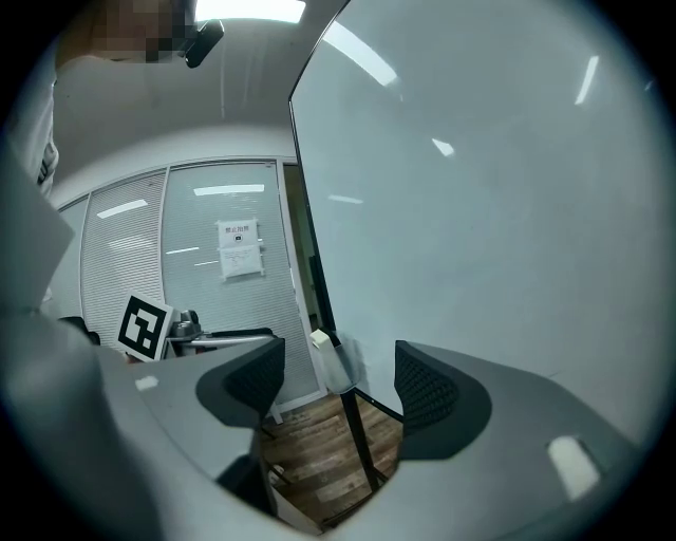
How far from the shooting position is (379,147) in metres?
0.168

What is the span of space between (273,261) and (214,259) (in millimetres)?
459

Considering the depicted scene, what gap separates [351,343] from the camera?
0.893 feet

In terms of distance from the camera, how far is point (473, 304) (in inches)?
4.57

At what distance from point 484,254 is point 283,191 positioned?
5.103 ft

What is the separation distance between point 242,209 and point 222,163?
543 millimetres

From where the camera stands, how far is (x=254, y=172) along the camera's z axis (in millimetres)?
1253

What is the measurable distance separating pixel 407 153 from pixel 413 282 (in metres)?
0.142

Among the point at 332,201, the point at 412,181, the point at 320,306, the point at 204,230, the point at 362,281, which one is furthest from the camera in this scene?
the point at 204,230

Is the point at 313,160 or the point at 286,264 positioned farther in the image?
the point at 286,264

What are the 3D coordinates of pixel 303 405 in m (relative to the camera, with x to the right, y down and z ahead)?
(-0.316, 1.243, 1.170)

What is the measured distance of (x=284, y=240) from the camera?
4.325 ft

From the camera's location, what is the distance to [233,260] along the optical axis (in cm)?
109.9

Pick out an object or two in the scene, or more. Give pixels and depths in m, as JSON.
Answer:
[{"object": "box", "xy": [339, 364], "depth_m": 0.247}]

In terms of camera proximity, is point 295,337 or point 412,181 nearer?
point 412,181

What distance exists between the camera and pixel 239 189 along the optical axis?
1.180 metres

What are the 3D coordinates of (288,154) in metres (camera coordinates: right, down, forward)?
(-0.512, -1.172, 1.411)

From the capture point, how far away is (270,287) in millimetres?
1218
